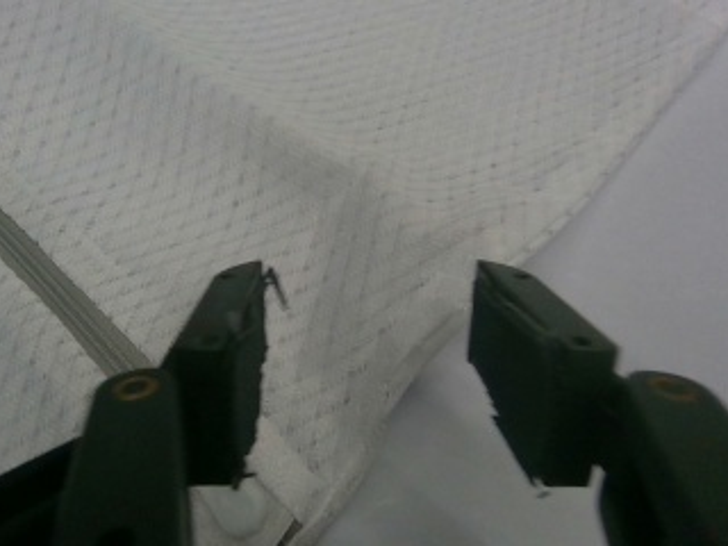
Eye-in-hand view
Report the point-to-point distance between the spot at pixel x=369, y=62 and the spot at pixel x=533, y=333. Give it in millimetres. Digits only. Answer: 135
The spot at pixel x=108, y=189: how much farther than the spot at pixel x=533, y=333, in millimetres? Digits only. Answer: 66
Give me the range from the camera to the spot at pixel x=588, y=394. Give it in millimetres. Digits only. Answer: 72
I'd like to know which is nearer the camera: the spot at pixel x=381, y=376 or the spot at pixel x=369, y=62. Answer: spot at pixel x=381, y=376
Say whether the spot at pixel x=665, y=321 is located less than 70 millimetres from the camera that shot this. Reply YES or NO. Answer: NO.
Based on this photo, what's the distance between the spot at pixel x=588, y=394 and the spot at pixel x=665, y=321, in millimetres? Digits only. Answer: 93
